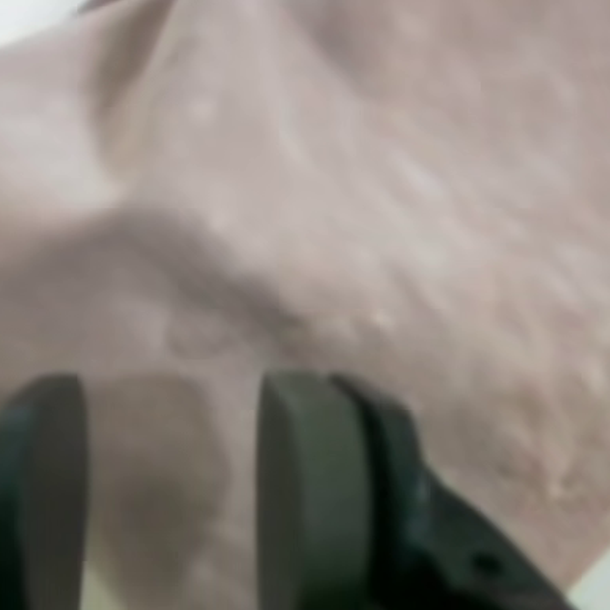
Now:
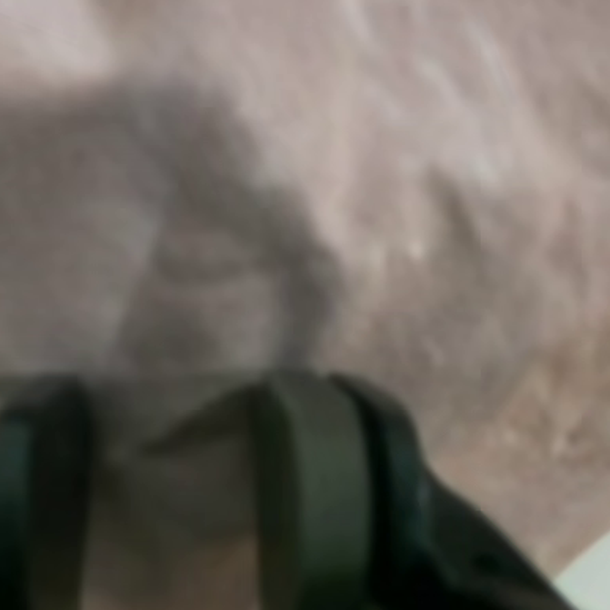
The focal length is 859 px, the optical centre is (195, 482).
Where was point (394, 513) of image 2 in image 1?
on the gripper
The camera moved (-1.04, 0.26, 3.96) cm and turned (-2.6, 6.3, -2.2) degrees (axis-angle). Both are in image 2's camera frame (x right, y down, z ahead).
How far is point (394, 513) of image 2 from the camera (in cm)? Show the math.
Match in image 1: it moves with the camera, so can't triangulate
Estimated depth ~ 8.6 cm
